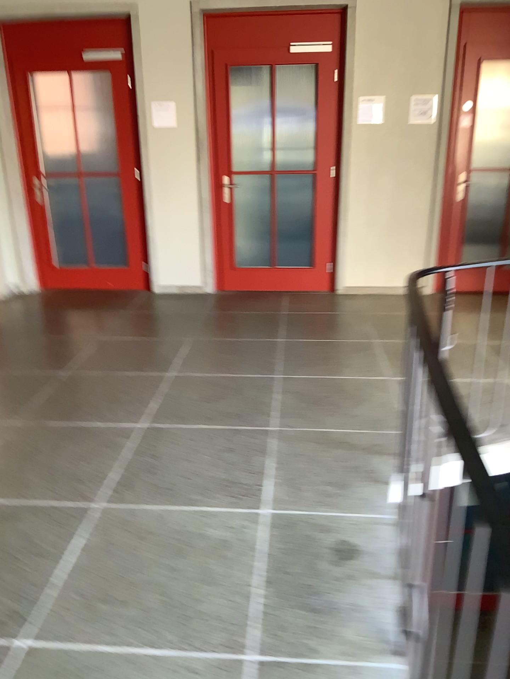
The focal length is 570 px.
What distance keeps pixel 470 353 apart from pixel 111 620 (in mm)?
2930

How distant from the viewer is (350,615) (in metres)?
1.77

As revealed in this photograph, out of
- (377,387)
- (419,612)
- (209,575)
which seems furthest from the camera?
(377,387)

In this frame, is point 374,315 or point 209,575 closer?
point 209,575

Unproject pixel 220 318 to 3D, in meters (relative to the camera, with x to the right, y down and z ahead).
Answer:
(-0.29, -0.16, 4.69)

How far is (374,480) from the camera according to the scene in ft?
8.07

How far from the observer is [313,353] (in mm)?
3891

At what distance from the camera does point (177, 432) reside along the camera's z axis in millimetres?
2887

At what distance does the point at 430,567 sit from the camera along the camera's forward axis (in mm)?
1315

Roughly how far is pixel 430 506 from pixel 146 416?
1.92 m

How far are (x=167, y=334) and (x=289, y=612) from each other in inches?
110

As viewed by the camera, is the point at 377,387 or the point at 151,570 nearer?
the point at 151,570

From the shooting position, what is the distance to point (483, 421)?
2.91 meters

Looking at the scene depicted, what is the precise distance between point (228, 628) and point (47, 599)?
609mm

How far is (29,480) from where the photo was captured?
2.52m

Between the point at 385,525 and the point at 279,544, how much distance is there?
1.38ft

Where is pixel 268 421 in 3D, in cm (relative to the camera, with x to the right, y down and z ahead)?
(6, 44, 298)

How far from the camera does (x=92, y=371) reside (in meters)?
3.69

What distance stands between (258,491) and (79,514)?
0.73 metres

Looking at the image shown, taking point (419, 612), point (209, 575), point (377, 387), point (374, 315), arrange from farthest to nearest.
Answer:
1. point (374, 315)
2. point (377, 387)
3. point (209, 575)
4. point (419, 612)

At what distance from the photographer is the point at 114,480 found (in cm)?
249

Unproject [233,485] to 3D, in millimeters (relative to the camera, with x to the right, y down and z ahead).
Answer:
(-96, 638, 2441)
